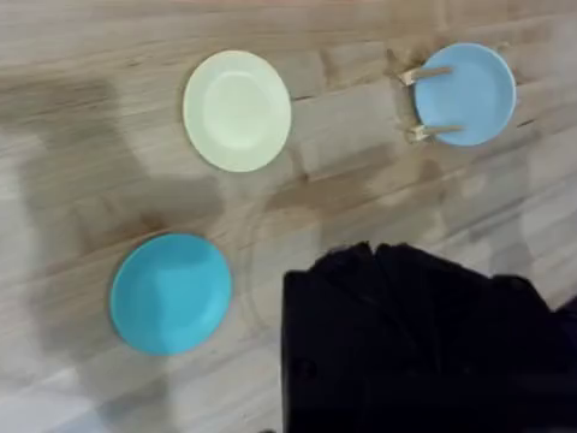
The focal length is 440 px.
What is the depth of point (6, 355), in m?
0.355
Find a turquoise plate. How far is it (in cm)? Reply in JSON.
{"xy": [171, 290], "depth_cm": 41.3}
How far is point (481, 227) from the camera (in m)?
0.643
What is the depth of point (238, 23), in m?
0.423
